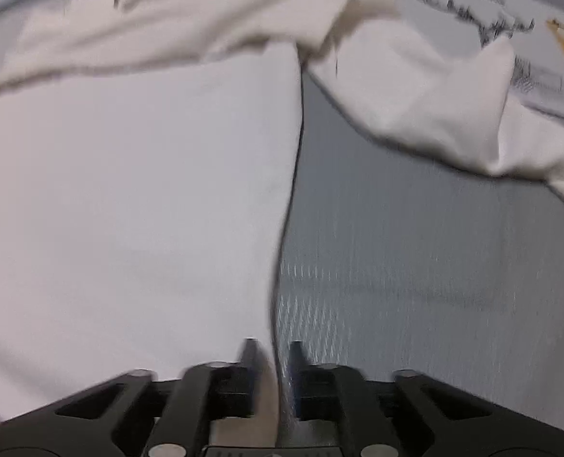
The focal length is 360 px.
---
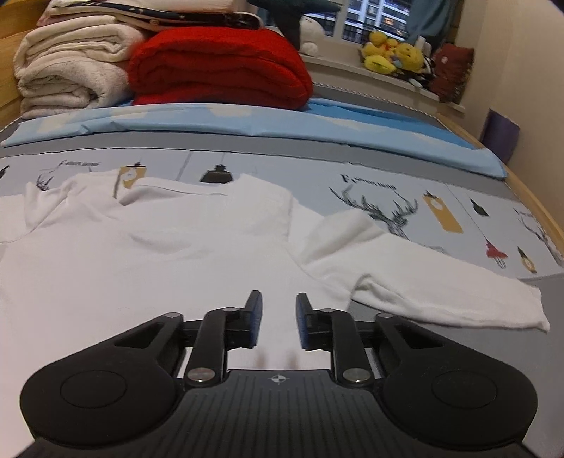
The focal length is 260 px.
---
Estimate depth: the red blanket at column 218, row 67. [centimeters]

61.8 cm.

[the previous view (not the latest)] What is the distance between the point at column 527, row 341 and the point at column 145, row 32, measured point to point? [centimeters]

About 46.5 cm.

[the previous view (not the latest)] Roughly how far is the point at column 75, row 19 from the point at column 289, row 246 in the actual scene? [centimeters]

About 47.4 cm.

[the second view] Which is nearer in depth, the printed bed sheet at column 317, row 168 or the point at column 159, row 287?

That would be the point at column 159, row 287.

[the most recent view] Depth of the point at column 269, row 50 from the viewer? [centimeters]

About 59.8 cm.

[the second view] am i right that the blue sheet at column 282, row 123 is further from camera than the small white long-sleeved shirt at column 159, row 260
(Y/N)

Y

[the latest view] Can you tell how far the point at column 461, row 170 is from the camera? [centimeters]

Depth: 67.8 cm.

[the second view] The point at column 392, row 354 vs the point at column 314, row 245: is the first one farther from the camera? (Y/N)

N

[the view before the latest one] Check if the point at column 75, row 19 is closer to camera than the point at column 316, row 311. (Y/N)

N

